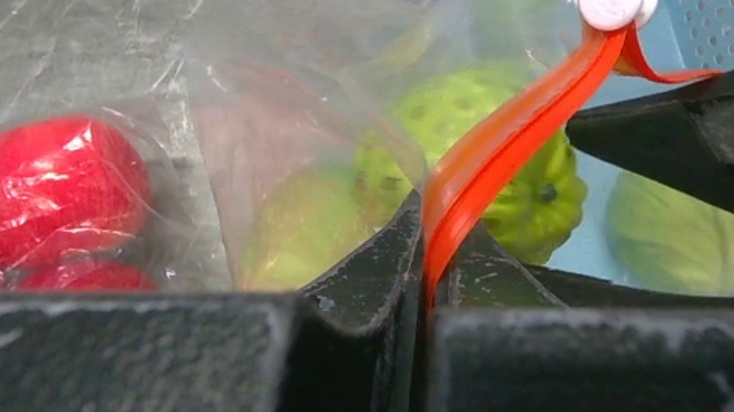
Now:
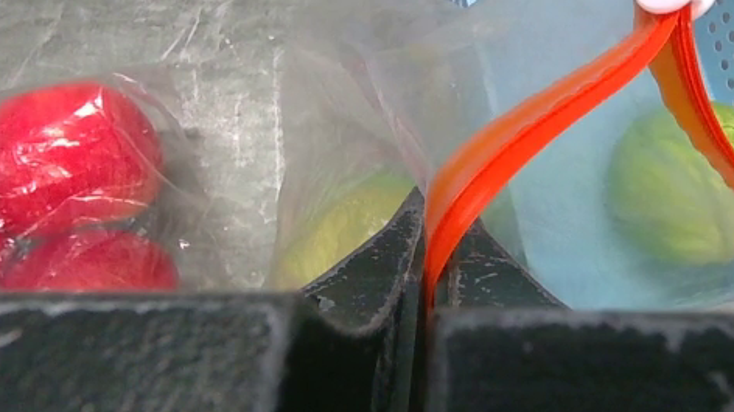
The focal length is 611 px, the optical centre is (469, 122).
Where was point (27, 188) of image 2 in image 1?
[16, 221]
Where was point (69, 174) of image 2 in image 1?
[57, 207]
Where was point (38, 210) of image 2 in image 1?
[27, 243]
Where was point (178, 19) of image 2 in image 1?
[167, 50]
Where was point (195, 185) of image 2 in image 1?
[182, 215]
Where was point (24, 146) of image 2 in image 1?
[14, 180]
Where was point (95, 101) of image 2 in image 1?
[84, 135]
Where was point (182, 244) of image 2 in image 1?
[169, 273]
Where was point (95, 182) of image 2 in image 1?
[83, 214]
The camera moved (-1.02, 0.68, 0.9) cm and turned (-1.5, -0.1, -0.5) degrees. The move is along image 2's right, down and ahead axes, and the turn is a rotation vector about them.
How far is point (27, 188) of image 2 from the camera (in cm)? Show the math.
Match in image 1: (16, 221)
Lens distortion: too large to triangulate
Depth ≈ 26.4 cm
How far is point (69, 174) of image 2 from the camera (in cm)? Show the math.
Match in image 1: (57, 207)
Lens distortion: small
With the camera's turn undone = (57, 207) rotated by (1.5, 0.1, 0.5) degrees = (59, 187)
Shift in y = 187 − 174 = 13 px
Pixels from centre = 187 − 122 = 65 px
Depth = (focal length × move down − pixels from centre × move ahead) ÷ shift = (611 × 0.68 − 65 × 0.9) ÷ 13 = (415.48 − 58.5) ÷ 13 = 356.98 ÷ 13 = 27.5 cm
